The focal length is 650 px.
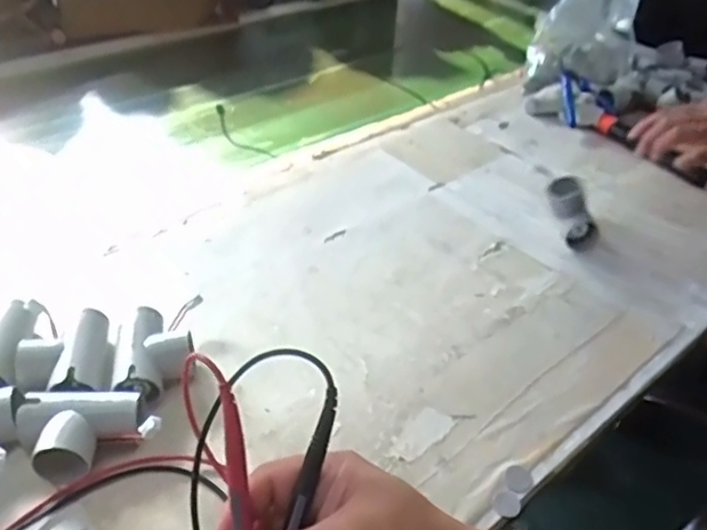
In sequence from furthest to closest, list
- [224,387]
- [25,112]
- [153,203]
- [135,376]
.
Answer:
[25,112], [153,203], [135,376], [224,387]

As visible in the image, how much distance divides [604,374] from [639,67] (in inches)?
21.91

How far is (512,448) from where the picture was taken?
454 mm

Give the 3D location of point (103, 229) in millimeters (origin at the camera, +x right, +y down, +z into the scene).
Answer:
(-240, -34, 627)

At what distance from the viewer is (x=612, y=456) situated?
132.7 centimetres

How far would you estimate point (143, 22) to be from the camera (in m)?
1.077

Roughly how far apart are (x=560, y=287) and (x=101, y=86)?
66.4 centimetres

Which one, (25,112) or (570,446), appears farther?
(25,112)

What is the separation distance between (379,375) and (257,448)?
107mm

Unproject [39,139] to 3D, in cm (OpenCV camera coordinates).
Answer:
(-36.9, -14.7, 76.8)

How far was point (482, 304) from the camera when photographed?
22.30 inches

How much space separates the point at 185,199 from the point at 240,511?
41.3 cm

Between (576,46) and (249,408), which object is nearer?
(249,408)

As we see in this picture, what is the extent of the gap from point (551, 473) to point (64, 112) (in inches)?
28.06

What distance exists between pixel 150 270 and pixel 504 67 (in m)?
0.685

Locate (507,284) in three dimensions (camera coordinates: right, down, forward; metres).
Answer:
(0.138, 0.018, 0.587)

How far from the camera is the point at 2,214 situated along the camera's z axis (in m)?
0.643

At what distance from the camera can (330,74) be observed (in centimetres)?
95.1

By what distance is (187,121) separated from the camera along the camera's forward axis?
842 millimetres

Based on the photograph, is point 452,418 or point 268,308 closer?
point 452,418

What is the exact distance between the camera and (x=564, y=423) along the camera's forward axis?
0.477 metres

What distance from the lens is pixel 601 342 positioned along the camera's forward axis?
1.760 ft

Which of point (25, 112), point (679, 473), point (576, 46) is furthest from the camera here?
point (679, 473)
